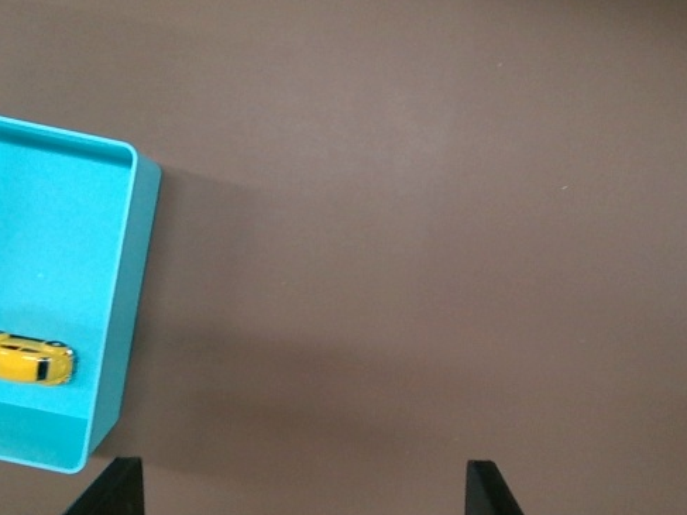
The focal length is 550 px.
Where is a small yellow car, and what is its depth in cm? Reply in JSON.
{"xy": [9, 357], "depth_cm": 56.0}
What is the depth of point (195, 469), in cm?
62.9
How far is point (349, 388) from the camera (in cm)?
61.8
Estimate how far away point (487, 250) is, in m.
0.60
